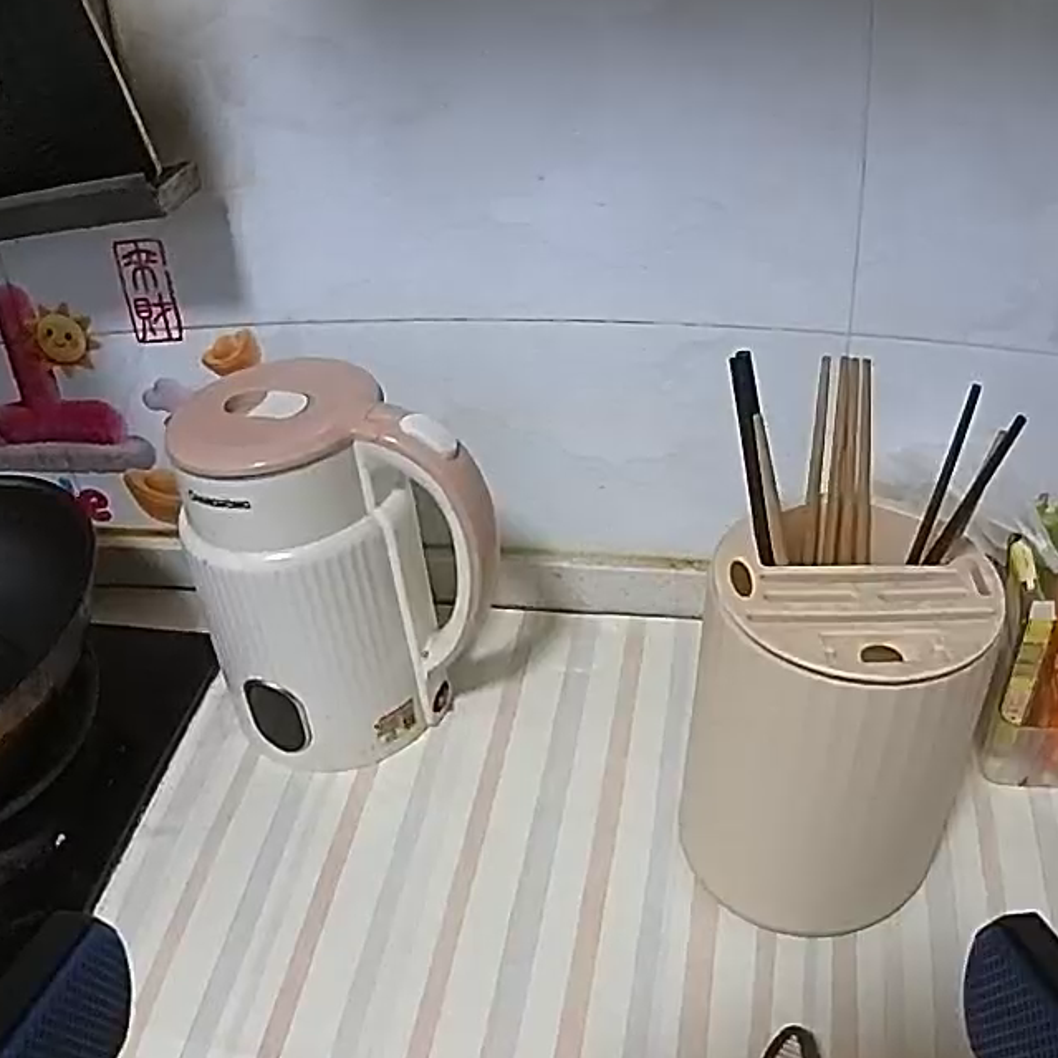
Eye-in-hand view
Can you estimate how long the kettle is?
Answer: about 25.4 centimeters
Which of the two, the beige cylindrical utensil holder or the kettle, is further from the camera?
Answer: the kettle
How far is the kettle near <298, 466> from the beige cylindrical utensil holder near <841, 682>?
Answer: about 29.4 centimeters
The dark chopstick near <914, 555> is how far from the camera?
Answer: about 46.9 centimeters
